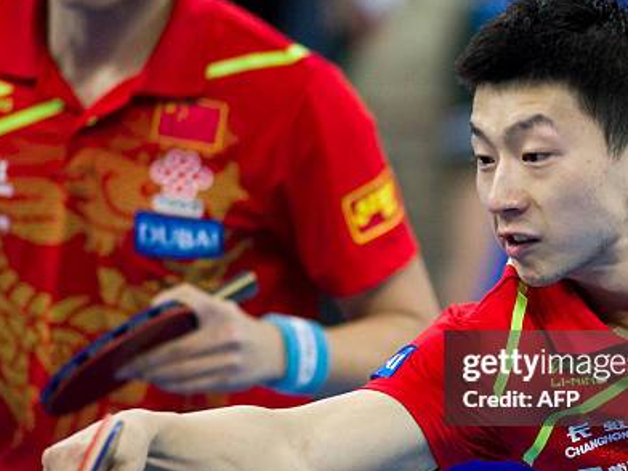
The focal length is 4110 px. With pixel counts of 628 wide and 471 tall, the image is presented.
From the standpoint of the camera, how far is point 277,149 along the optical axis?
7835 mm

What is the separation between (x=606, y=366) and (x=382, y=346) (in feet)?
3.84

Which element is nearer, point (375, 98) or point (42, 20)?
point (42, 20)

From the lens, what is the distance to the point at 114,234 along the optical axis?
790 cm

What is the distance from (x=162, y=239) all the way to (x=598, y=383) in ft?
4.57

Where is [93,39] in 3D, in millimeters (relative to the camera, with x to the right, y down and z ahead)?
(-434, -387, 8118)

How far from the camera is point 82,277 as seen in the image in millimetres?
7887

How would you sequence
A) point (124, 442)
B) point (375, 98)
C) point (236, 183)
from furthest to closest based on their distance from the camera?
1. point (375, 98)
2. point (236, 183)
3. point (124, 442)

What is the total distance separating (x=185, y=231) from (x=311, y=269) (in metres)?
0.26

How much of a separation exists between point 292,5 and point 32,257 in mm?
4935

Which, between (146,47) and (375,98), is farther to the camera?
(375,98)

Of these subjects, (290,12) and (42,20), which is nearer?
(42,20)

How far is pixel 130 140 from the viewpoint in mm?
7982

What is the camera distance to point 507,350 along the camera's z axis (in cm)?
668

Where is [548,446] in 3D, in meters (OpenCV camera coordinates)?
(0.39, 0.35, 6.76)

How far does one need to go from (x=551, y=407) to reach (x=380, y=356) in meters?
1.16

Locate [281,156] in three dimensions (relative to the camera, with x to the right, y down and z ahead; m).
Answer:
(-0.06, -0.15, 7.83)

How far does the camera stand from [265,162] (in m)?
7.84

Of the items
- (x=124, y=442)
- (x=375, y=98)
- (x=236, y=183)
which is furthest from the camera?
(x=375, y=98)

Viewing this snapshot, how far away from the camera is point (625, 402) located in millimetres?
6751

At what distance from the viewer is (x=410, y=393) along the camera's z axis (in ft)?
21.6

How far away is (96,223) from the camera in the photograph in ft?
26.0

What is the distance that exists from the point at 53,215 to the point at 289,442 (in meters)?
1.68
